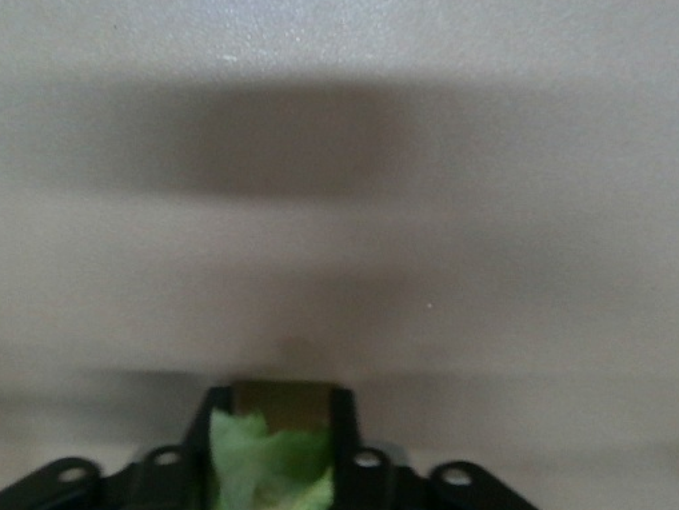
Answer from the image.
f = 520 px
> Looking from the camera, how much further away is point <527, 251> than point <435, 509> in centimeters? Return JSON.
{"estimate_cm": 3.4}
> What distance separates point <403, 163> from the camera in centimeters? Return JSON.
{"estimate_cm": 13.7}
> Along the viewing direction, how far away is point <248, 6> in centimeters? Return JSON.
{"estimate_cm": 12.4}
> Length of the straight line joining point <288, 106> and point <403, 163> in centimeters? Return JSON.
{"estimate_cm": 3.4}
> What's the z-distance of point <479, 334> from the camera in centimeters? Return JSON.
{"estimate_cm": 15.4}
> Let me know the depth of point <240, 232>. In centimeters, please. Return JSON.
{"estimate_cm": 14.3}
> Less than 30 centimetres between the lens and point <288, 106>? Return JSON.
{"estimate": true}
